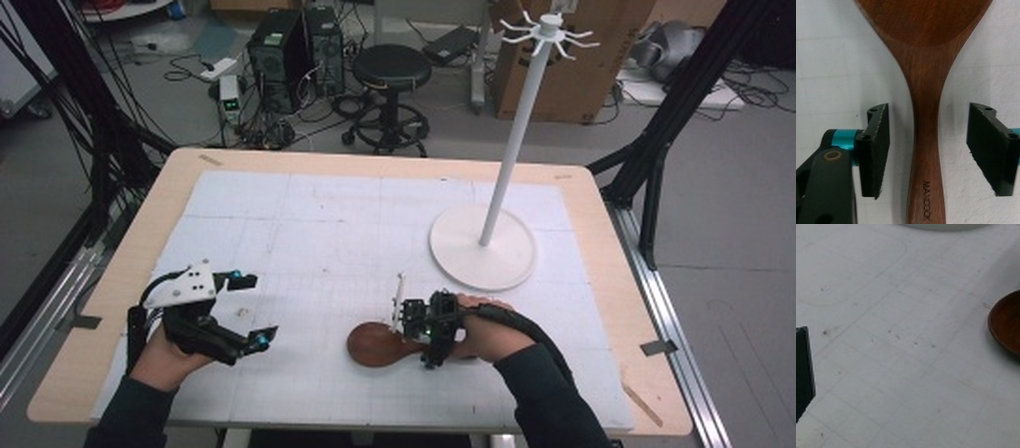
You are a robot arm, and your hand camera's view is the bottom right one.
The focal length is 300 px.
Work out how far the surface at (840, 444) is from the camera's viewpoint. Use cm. 18.8
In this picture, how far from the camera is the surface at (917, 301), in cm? 28.4
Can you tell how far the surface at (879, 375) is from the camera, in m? 0.224
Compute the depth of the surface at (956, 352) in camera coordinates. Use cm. 24.2
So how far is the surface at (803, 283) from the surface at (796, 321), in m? 0.053
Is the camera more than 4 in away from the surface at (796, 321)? yes
